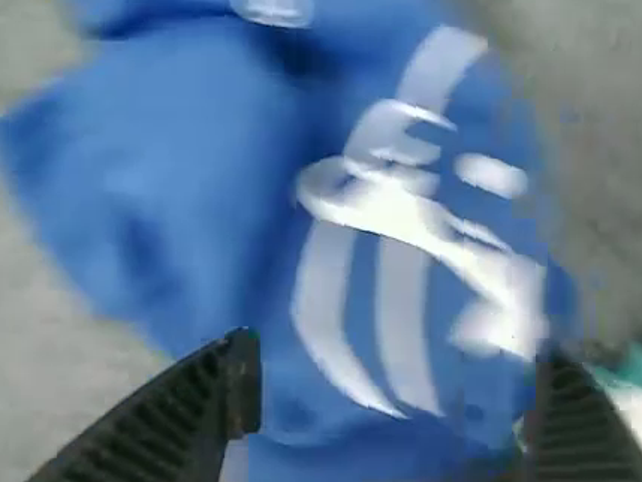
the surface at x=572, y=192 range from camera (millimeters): 241
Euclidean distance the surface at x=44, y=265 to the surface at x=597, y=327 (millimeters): 204
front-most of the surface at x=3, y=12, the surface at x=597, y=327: surface at x=3, y=12
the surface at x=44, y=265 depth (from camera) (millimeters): 235
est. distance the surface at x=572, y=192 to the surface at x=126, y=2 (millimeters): 163
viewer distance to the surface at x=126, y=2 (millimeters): 209
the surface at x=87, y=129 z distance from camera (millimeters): 218
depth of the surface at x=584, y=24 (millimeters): 224
